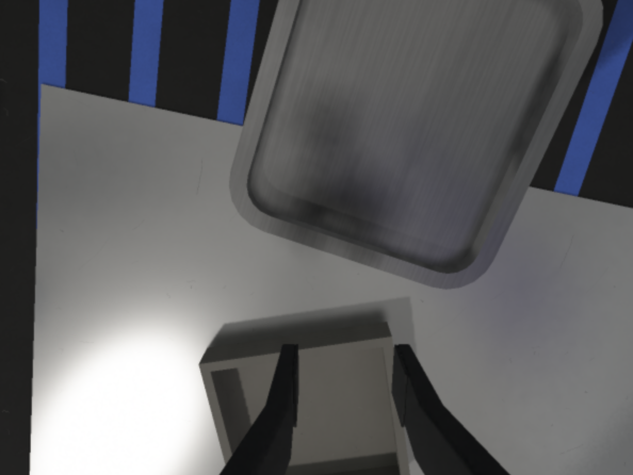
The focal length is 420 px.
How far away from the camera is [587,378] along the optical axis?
0.215 meters

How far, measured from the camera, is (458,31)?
6.77 inches

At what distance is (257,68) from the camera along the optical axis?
0.592 feet

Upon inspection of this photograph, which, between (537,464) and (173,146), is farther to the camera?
(537,464)

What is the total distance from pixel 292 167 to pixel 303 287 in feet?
0.189

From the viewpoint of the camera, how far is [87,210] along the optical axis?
196 mm

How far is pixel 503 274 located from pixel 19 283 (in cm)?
23.4

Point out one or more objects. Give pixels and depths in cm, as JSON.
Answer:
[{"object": "tray", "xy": [328, 410], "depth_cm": 21.8}]

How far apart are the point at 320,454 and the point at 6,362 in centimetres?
16.9

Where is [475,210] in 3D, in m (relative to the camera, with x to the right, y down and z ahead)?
(0.072, -0.012, 0.190)

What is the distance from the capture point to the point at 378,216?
0.192 metres

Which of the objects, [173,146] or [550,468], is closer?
[173,146]

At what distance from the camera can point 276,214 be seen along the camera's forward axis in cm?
19.0

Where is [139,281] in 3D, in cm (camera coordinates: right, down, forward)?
(-8.5, 2.1, 20.5)

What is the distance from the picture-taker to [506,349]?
0.211m

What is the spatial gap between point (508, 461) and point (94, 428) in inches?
8.84

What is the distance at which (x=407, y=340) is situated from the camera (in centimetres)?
21.1
